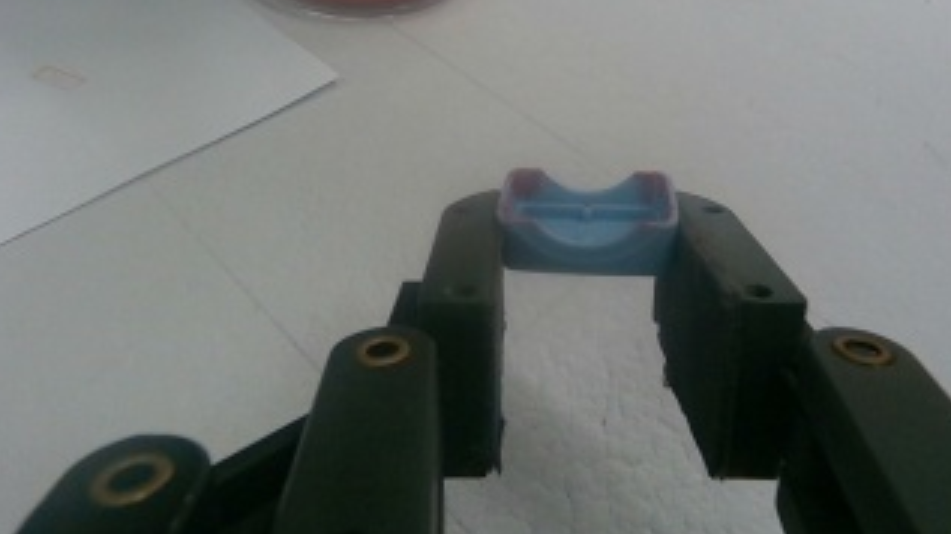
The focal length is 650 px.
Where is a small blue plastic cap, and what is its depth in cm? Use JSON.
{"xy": [592, 232], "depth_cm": 8.1}
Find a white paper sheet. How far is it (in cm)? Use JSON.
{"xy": [94, 67], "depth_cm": 18.8}
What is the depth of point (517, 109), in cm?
19.5
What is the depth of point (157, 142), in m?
0.171
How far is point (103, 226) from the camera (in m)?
0.152
